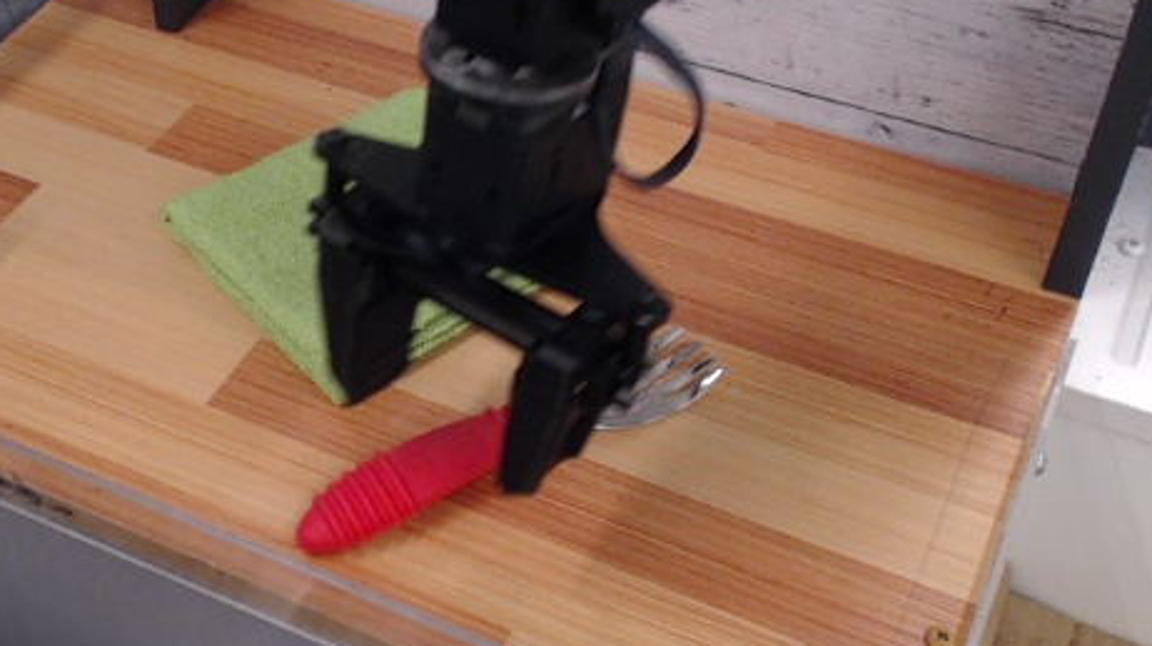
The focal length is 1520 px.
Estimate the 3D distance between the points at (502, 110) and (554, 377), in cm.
6.3
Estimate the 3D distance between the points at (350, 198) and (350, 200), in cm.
0.1
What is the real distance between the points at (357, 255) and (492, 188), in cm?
4.8
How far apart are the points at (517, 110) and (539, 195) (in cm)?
3.1
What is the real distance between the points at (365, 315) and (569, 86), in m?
0.095
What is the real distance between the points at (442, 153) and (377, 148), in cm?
3.9
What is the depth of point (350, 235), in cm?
37.3
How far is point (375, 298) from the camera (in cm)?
38.7
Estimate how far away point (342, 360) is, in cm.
39.5
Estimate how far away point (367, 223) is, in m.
0.377
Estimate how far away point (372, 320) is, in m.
0.391
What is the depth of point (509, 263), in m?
0.347
